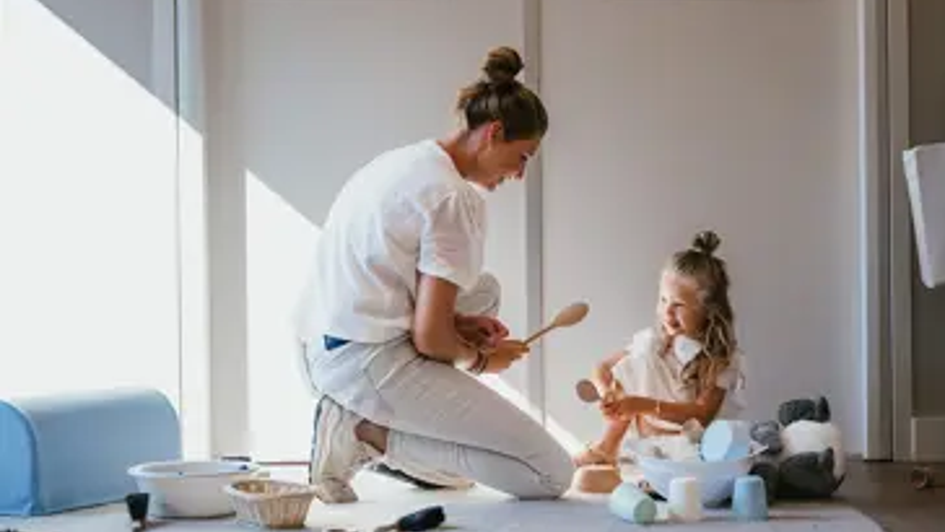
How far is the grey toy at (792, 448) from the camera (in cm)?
291.6
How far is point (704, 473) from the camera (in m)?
2.762
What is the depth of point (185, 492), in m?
2.660
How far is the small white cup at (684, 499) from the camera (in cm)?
264.1
